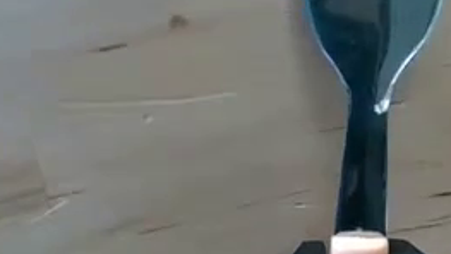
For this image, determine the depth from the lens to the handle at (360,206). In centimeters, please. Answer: 10cm
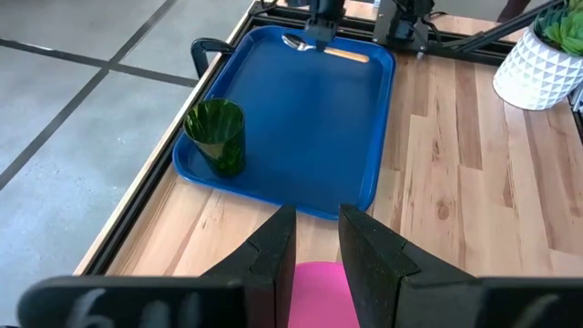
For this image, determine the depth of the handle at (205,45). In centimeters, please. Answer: 66cm
